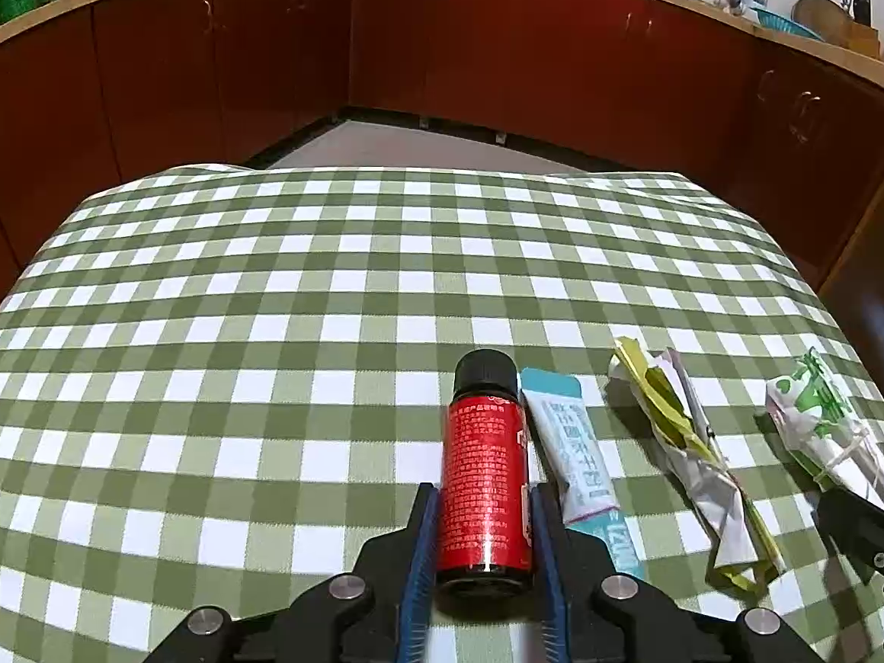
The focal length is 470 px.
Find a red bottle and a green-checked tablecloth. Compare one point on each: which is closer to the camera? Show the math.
Red bottle: at (482, 425), depth: about 12.3 cm
Green-checked tablecloth: at (257, 349), depth: about 15.7 cm
Compare the depths: 12.3 < 15.7
Answer: red bottle
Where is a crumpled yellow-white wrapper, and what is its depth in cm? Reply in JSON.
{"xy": [692, 463], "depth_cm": 13.7}
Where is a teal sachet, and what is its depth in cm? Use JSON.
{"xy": [581, 463], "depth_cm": 13.1}
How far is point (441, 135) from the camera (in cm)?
166.9
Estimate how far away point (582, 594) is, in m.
0.08
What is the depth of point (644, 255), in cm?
23.2
